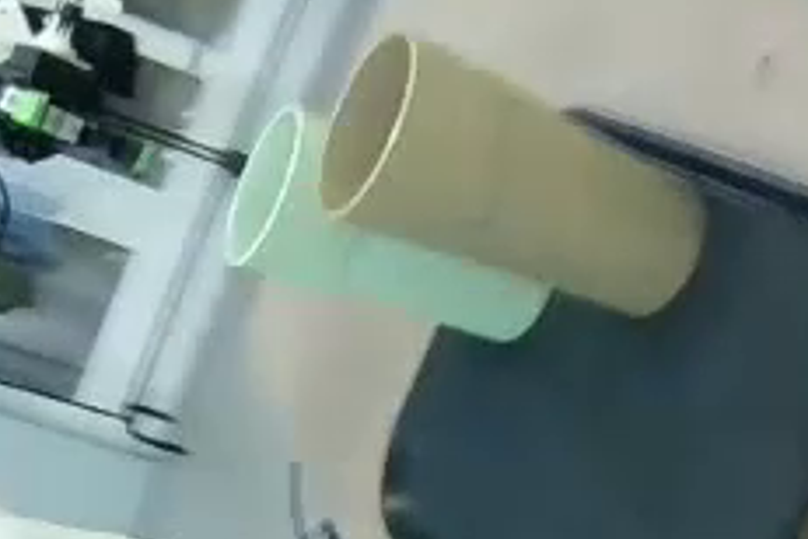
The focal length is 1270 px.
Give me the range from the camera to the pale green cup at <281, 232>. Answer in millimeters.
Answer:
600 mm
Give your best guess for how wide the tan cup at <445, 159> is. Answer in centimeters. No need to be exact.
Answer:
7 cm
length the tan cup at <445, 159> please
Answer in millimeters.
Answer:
168 mm
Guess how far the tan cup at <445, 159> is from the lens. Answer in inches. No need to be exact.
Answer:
19 in
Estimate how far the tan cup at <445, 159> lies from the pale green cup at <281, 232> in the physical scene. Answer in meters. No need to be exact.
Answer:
0.13 m
